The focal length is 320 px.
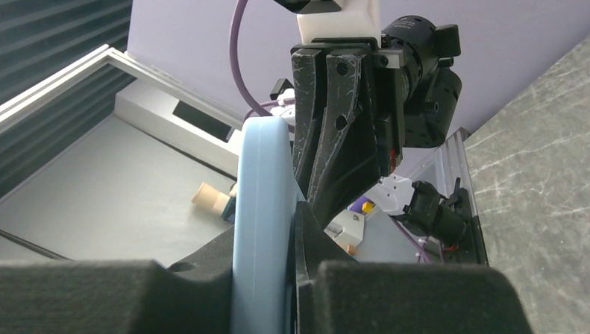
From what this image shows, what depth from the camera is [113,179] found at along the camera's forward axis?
123.02 inches

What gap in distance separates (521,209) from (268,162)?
579 millimetres

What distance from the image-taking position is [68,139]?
3.056m

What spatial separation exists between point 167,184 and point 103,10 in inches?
65.37

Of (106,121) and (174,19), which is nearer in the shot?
(174,19)

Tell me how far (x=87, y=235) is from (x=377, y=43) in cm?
321.8

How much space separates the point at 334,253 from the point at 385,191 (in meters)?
0.494

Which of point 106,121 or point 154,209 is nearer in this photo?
point 154,209

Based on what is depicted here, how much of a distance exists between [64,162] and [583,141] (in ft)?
11.894

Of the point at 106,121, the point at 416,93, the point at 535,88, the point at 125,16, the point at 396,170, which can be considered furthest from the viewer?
the point at 106,121

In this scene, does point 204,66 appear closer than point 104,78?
Yes

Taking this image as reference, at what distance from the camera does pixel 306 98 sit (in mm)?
218

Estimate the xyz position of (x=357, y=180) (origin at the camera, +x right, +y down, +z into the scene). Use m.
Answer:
(0.045, 0.009, 0.234)

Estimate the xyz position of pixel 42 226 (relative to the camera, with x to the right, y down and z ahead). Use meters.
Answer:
(-2.092, 0.490, 2.634)

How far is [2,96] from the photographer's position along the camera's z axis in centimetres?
221.1

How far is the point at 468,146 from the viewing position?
0.745 meters

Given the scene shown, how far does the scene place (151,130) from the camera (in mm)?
3565

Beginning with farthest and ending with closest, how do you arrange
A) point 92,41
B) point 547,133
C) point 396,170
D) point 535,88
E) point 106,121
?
point 106,121 → point 92,41 → point 396,170 → point 535,88 → point 547,133

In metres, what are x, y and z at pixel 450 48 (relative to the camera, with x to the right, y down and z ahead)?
(0.136, -0.104, 0.283)

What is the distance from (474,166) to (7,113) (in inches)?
38.93

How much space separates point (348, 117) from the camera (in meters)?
0.201

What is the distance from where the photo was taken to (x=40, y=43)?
228.1 cm

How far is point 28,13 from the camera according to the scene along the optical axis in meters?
2.086
